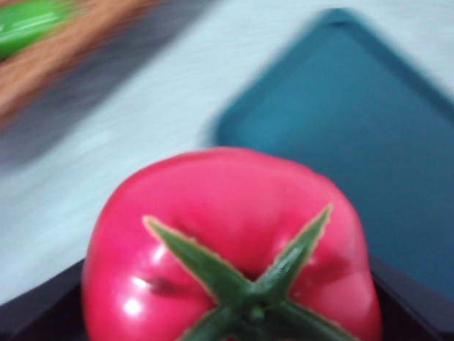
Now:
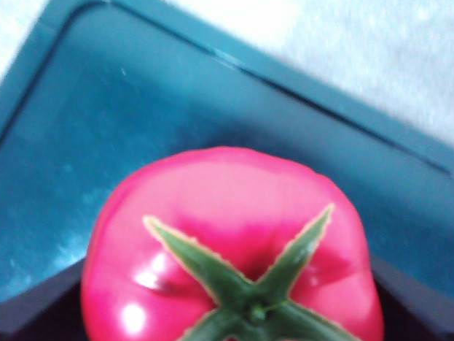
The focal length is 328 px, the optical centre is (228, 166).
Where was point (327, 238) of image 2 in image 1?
moved
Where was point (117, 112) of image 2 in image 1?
[339, 81]
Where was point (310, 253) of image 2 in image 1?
moved
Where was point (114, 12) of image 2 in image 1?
[347, 31]
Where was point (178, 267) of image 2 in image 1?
moved
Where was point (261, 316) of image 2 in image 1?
moved
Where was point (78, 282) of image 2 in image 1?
on the gripper
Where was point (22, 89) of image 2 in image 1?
[294, 54]
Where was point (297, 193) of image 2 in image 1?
moved
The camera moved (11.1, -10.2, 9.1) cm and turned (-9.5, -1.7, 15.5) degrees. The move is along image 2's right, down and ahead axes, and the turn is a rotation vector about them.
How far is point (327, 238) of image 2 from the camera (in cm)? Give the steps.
Match in image 1: it moved, so can't triangulate
Depth by eye ≈ 7.7 cm
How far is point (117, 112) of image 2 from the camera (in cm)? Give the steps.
Match in image 1: (339, 81)
Lens distortion: small
With the camera's turn undone = (339, 81) rotated by (9.5, 1.7, -15.5) degrees = (321, -12)
Parallax in x = 321 − 117 = 204 px
Pixels from centre = 321 − 228 = 93 px
Depth = (focal length × move right − pixels from centre × move ahead) ÷ parallax = (328 × 11.1 − 93 × 9.1) ÷ 204 = (3640.8 − 846.3) ÷ 204 = 2794.5 ÷ 204 = 13.7 cm
